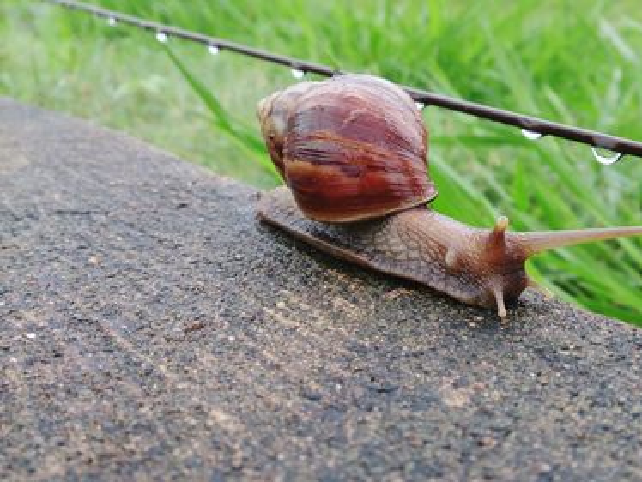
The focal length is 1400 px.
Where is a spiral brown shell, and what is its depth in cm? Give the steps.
Position in the image: (349, 148)
Opposite edges: (260, 107), (435, 187)
Span in pixels = √((435 - 260)² + (187 - 107)²) = 192 px
Physical span ≈ 5.2 cm
Depth = focal length · physical span / span in pixels = 1400 · 5.2 / 192 = 37.9 cm
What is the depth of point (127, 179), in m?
0.44
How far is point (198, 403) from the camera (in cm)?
31.0
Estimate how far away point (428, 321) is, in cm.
34.4
